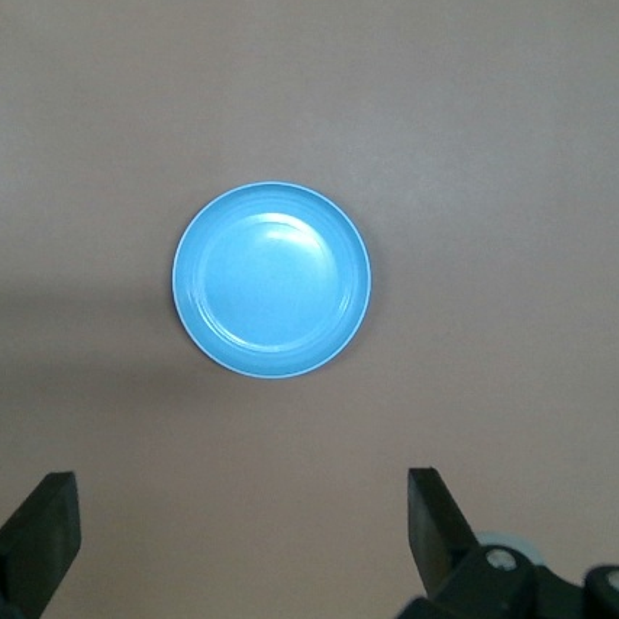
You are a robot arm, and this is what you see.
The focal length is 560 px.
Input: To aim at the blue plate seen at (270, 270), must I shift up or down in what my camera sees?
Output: up
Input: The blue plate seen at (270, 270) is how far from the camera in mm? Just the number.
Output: 574
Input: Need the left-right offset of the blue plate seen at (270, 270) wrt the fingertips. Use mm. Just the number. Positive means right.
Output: 3
